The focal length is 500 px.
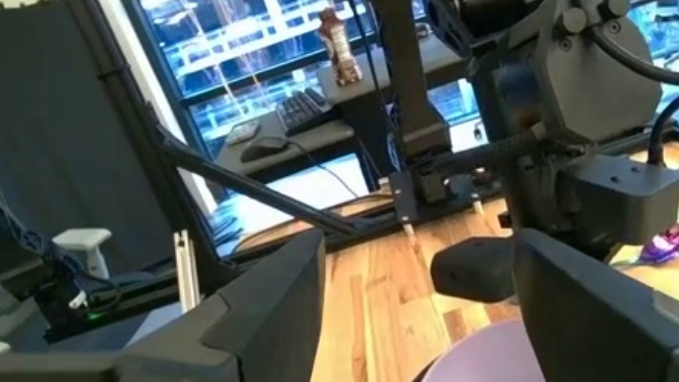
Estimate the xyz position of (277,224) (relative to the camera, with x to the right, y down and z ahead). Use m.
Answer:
(-0.112, 0.061, 0.936)

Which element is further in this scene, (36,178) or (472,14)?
(36,178)

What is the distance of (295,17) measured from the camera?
350.0 cm

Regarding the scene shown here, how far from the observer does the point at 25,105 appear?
9.884 feet

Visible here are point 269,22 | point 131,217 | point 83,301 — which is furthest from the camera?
point 269,22

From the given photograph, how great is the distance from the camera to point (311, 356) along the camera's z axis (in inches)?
3.77

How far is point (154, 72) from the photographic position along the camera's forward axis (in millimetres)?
3651

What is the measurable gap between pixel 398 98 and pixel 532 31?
0.373 metres

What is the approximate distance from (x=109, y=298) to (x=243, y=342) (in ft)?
2.962

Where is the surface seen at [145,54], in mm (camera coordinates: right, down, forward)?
(-1371, -975, 3611)

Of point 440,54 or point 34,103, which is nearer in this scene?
point 440,54

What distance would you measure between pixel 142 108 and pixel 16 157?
271.0cm

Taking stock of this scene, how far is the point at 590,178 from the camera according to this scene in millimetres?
294

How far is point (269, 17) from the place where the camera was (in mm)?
3509

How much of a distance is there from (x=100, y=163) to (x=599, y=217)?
3359 mm

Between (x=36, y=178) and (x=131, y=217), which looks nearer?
(x=36, y=178)

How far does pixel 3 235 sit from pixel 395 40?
1.940ft

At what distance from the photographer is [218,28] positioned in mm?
3556

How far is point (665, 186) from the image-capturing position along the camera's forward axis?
276 millimetres

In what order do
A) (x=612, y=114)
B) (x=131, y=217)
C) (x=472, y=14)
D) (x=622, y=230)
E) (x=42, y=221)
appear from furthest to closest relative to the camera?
(x=131, y=217) → (x=42, y=221) → (x=472, y=14) → (x=622, y=230) → (x=612, y=114)

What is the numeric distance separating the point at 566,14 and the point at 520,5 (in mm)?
55

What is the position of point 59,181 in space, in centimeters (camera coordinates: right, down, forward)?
(-163.2, -5.9, 304.8)

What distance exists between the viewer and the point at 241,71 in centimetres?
364.4
